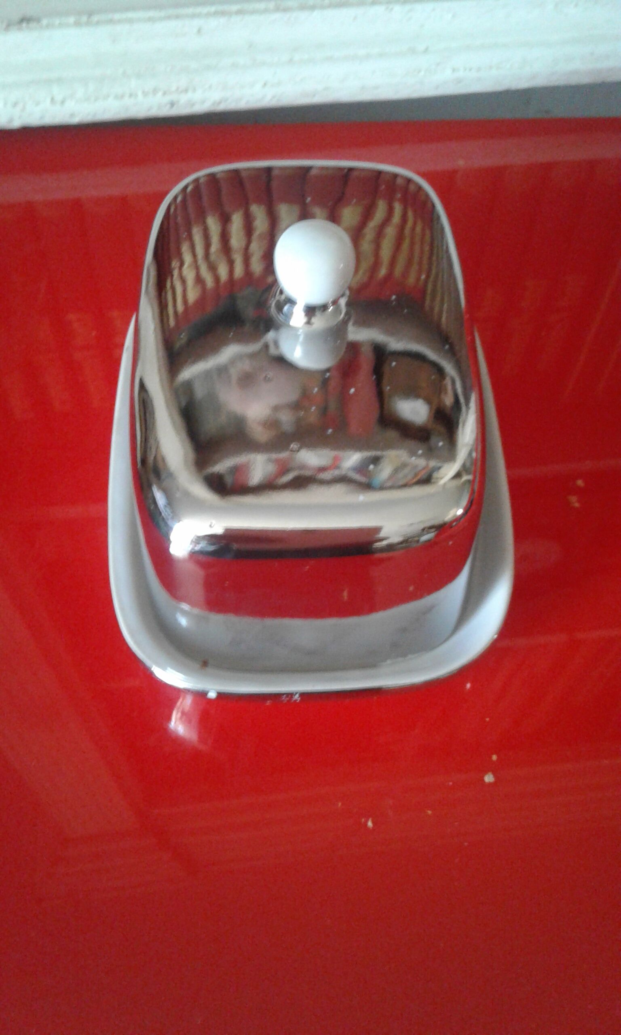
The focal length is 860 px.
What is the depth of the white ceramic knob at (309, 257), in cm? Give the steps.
Edges: (314, 218), (314, 306)
Real size ≈ 2.2 cm
Size in pixels = 306 − 218 = 88 px
Depth = focal length × real size ÷ size in pixels = 860 × 2.2 ÷ 88 = 21.5 cm
